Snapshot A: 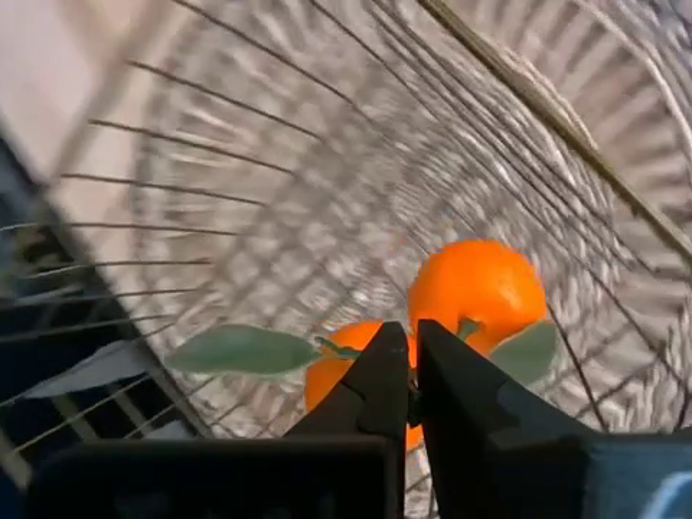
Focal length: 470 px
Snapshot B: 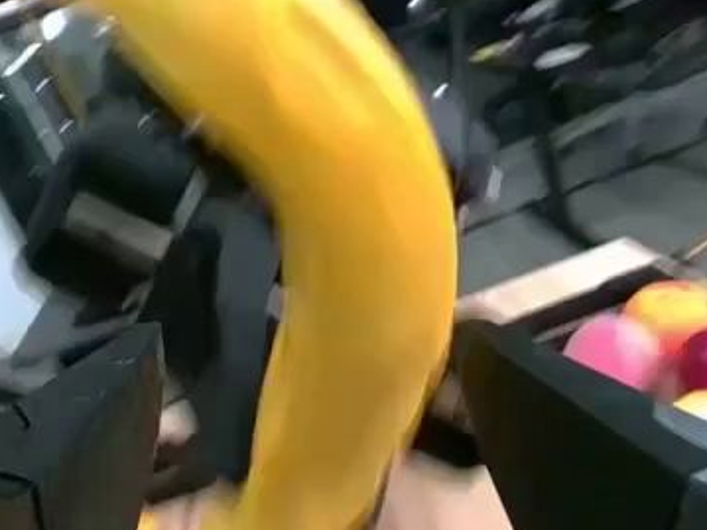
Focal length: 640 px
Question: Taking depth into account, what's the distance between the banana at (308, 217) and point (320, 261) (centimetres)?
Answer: approximately 0.8 cm

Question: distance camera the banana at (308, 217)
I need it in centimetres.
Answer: approximately 10.2 cm

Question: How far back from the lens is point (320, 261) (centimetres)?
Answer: approximately 10.6 cm

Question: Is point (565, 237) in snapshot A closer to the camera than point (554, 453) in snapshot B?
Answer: no

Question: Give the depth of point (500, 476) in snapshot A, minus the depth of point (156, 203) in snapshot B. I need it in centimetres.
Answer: -14.7 cm

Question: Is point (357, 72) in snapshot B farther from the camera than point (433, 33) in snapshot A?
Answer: no

